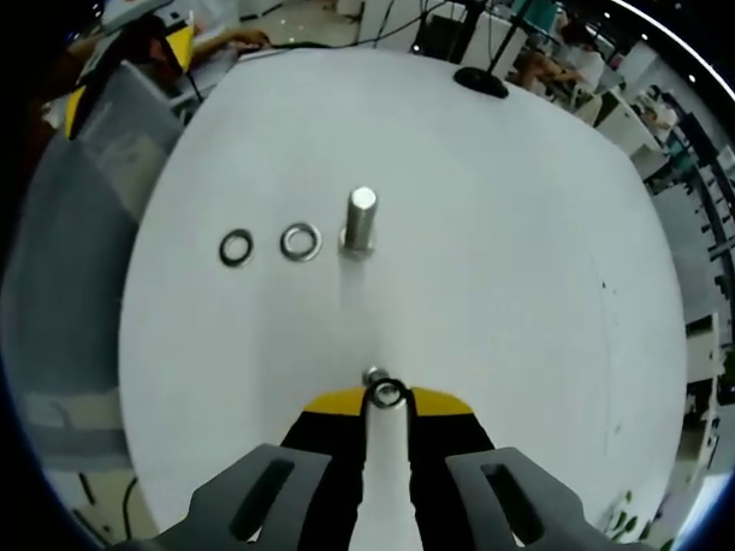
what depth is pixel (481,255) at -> The depth is 22.3 cm.
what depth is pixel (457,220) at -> The depth is 23.2 cm.
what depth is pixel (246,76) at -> The depth is 29.2 cm.
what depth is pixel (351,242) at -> The depth is 19.2 cm.
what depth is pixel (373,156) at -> The depth is 24.6 cm.
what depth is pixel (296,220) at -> The depth is 21.4 cm.
